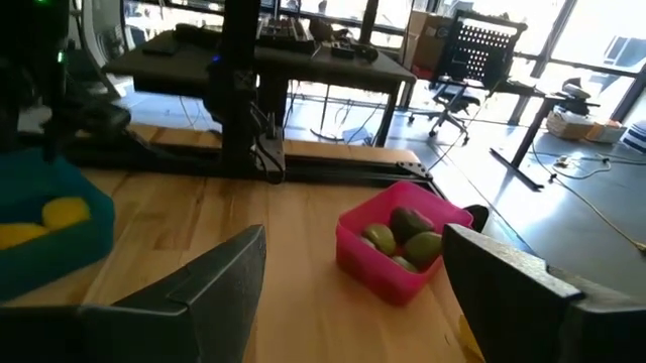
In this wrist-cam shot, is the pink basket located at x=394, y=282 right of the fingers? yes
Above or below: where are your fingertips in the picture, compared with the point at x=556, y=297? above
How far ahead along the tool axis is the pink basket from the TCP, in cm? around 22.0 cm
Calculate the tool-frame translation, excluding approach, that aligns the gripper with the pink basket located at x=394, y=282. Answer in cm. right by 6.4 cm / down by 18.7 cm
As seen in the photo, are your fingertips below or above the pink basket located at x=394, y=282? above
